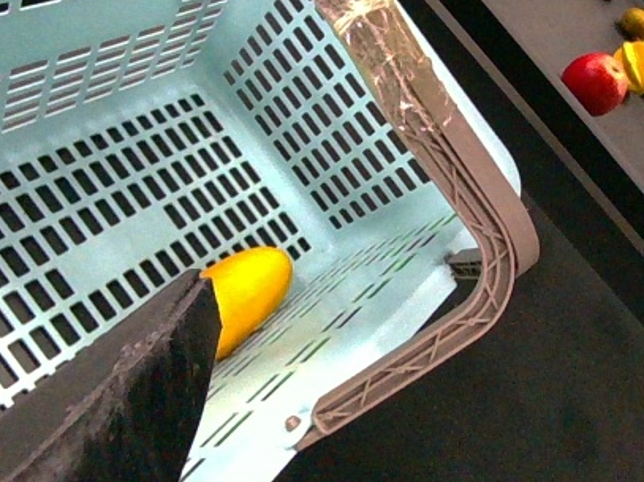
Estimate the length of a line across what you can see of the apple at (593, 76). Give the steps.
Physical size ≈ 9.6 cm
Opposite edges: (577, 57), (618, 105)
Size in pixels = √((618 - 577)² + (105 - 57)²) = 63 px
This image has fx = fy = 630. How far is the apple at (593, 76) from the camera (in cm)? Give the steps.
Distance = focal length · physical size / size in pixels = 630 · 9.6 / 63 = 96.0 cm
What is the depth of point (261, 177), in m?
0.559
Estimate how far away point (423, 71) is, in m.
0.240
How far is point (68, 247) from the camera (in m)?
0.431
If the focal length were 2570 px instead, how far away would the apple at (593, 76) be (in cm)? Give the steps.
Distance = focal length · physical size / size in pixels = 2570 · 9.6 / 63 = 391.6 cm
